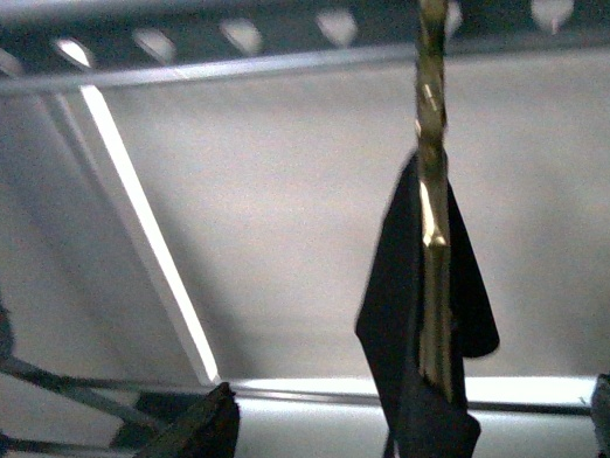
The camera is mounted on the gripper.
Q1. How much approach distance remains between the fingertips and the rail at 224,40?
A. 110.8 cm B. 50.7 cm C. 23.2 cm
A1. C

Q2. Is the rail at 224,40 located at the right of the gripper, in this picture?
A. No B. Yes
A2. A

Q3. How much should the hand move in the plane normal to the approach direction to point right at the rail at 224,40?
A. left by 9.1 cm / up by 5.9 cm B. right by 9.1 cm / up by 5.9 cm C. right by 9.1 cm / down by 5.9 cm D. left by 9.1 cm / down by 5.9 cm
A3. A

